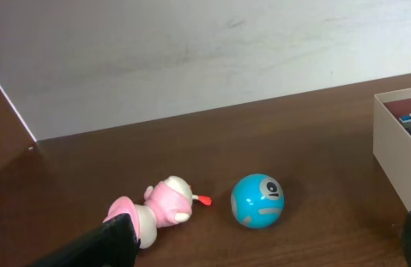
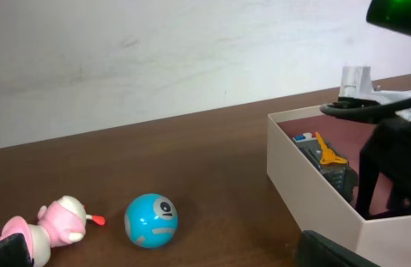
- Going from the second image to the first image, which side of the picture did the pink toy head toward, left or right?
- right
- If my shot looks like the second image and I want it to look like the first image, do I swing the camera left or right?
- left
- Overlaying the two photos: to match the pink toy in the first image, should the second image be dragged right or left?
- right
